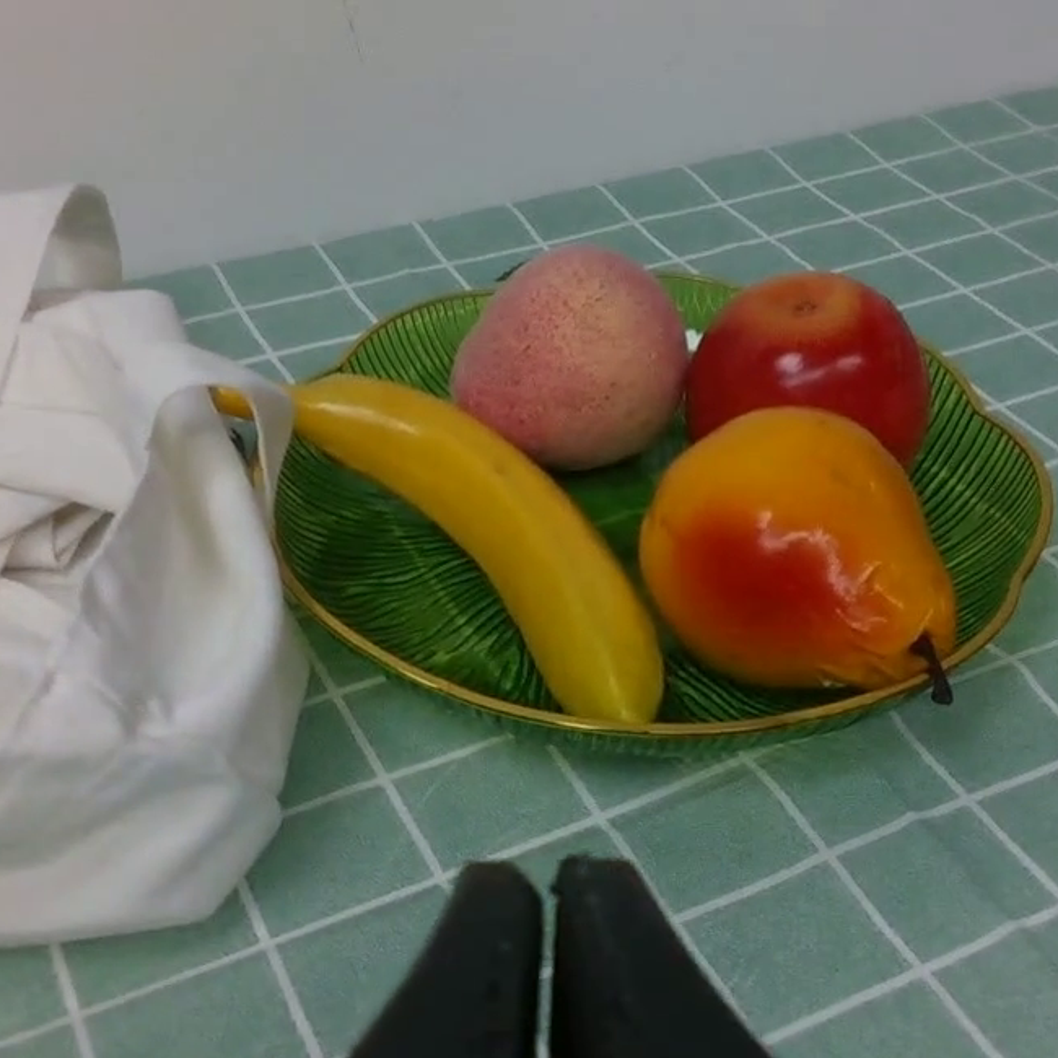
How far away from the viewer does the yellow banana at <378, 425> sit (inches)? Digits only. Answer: 18.6
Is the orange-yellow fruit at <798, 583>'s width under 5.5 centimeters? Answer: no
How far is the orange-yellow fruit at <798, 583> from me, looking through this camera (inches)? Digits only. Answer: 15.3
